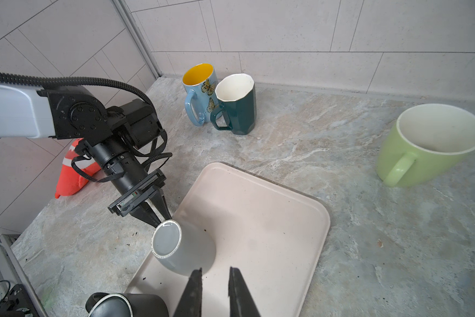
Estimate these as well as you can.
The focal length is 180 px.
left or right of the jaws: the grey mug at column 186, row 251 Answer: I'd say left.
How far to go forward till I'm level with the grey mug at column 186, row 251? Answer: 142 millimetres in the pointing direction.
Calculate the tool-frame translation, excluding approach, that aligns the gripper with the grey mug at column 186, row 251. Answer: It's 41 millimetres left and 138 millimetres down in the gripper's frame.
